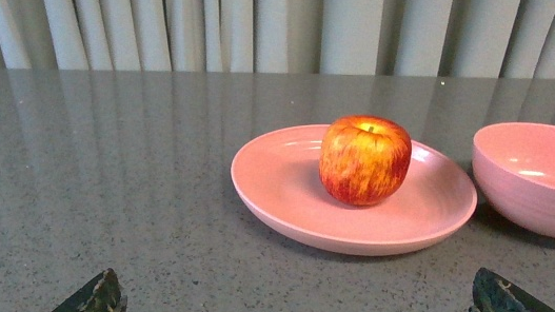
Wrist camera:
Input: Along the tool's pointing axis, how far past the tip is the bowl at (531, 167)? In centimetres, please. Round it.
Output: 25 centimetres
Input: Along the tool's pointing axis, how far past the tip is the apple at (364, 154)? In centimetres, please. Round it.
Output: 19 centimetres
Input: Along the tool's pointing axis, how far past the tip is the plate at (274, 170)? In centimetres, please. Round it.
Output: 26 centimetres
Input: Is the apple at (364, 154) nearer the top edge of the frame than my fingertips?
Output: yes
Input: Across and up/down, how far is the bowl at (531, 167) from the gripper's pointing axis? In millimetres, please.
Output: right: 242 millimetres, down: 102 millimetres
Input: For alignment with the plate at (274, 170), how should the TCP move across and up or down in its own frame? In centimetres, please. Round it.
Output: right: 1 centimetre / down: 11 centimetres
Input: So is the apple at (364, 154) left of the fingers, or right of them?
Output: right
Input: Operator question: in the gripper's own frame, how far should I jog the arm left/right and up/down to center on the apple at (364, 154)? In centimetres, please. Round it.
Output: right: 7 centimetres, down: 6 centimetres
